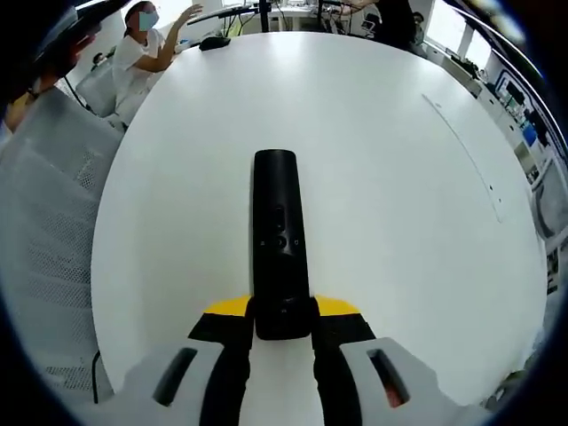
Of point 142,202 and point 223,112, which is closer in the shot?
point 142,202

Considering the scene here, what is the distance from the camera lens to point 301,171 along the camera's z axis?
0.544 feet

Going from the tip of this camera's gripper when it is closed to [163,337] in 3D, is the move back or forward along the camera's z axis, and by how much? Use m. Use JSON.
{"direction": "back", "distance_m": 0.020}

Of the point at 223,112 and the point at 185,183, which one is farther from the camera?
the point at 223,112

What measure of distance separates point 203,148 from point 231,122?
0.153ft

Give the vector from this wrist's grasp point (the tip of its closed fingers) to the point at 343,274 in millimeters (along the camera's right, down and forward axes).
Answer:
(34, -9, 2)

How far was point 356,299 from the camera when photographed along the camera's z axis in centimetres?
12.1

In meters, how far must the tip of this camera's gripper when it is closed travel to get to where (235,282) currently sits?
0.046

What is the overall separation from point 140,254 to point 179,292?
0.058m

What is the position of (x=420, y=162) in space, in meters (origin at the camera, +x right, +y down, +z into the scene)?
(0.163, -0.059, 0.171)

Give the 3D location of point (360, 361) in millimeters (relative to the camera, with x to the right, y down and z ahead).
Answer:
(27, 52, 45)

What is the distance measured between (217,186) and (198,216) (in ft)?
0.107

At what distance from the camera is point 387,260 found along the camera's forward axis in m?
0.131

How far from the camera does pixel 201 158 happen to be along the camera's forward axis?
6.94 inches

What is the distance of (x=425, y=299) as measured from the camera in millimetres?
114

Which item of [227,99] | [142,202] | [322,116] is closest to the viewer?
[142,202]

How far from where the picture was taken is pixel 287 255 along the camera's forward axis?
0.122 meters

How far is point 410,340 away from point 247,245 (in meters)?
0.163

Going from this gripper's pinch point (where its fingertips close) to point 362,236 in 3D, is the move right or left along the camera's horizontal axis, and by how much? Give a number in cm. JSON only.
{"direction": "right", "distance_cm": 5.3}

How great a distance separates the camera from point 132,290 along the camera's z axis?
0.122m

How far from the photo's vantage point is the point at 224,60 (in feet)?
0.972

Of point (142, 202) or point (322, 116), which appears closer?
point (142, 202)

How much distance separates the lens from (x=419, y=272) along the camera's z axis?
12.4 centimetres

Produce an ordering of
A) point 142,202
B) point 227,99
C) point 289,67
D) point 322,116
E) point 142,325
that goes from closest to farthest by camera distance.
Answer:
point 142,325
point 142,202
point 322,116
point 227,99
point 289,67

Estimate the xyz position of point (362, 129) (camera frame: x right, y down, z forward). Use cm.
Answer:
(9.4, -9.8, 19.0)

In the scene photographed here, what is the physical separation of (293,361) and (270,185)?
0.135m

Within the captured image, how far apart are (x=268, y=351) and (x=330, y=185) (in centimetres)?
14.5
